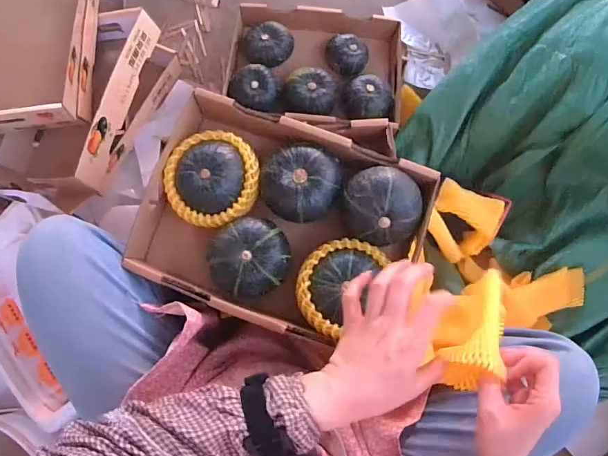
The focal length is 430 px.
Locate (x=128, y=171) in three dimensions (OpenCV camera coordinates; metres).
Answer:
(-0.346, -0.103, 0.779)

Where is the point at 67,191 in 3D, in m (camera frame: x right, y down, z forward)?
(-0.363, -0.045, 0.579)

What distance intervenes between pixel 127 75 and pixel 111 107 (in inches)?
2.67

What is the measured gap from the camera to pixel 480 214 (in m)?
0.621

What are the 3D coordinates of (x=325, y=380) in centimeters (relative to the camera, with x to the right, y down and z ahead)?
(1.6, 12.2, 32.2)

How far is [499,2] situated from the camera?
0.862 meters

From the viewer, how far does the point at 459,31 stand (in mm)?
811

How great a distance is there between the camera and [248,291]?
460 millimetres

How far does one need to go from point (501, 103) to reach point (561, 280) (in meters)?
0.315

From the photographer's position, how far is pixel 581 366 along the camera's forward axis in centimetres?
37.5

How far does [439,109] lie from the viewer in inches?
26.62

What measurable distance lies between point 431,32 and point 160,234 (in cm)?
73.9

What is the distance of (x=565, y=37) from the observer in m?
0.526

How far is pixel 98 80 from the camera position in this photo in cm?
66.9

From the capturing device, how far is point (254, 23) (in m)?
0.711
